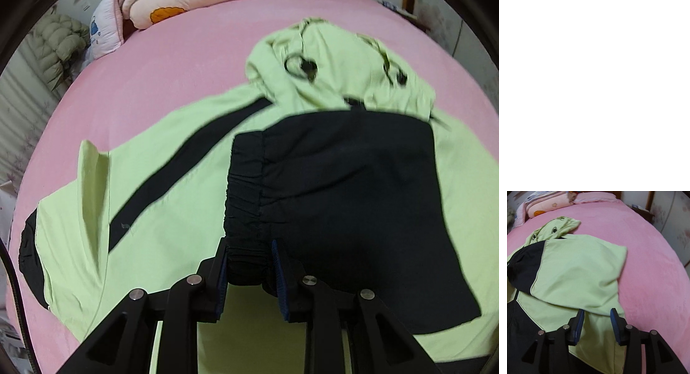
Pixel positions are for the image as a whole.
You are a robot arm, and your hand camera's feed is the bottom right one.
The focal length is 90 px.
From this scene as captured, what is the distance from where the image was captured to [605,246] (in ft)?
0.775

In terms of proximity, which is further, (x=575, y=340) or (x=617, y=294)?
(x=617, y=294)

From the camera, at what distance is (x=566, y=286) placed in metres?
0.156

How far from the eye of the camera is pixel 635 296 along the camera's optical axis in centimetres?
16.4

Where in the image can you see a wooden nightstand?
(643, 212)

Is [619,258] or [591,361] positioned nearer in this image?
[591,361]

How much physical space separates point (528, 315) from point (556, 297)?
0.094 metres

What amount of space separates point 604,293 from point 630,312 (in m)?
0.062

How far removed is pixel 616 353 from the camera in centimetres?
10.3

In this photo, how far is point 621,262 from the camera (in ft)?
0.633

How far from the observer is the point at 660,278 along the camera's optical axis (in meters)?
0.190

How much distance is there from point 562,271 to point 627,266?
0.152 metres

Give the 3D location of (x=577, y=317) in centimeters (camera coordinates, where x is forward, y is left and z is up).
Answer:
(9.3, 2.4, -4.0)

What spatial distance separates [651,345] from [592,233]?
349 millimetres

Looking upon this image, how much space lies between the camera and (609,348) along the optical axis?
4.25 inches

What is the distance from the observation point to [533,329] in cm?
12.2

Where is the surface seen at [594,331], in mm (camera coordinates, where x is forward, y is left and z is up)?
(125, 7, -80)

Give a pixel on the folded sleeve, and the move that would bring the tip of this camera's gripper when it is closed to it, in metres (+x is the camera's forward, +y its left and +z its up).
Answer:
(575,269), offset (0.040, 0.045, 0.071)

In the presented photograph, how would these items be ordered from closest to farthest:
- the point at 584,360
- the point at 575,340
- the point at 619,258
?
1. the point at 575,340
2. the point at 584,360
3. the point at 619,258
